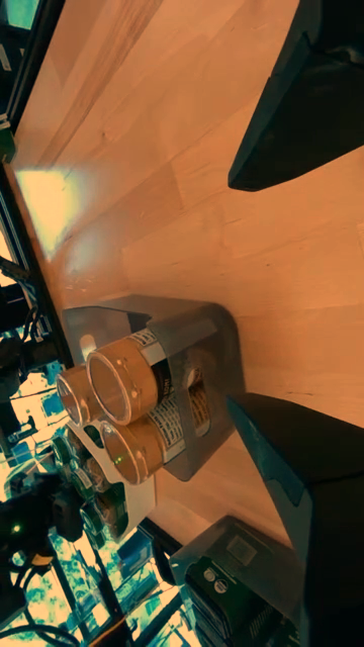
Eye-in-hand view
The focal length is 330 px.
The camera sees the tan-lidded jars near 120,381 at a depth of 21.3cm.
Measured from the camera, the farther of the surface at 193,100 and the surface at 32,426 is the surface at 32,426.
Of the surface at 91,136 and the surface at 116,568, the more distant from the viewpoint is the surface at 116,568.
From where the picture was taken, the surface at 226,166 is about 23.3cm away.
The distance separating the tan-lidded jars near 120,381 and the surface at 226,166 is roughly 16.7cm.
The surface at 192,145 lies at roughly 24.9cm from the camera.
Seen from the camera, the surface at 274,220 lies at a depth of 21.8cm.
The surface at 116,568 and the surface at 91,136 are 306.3cm apart.
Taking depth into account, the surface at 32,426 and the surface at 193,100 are 104.6cm apart.
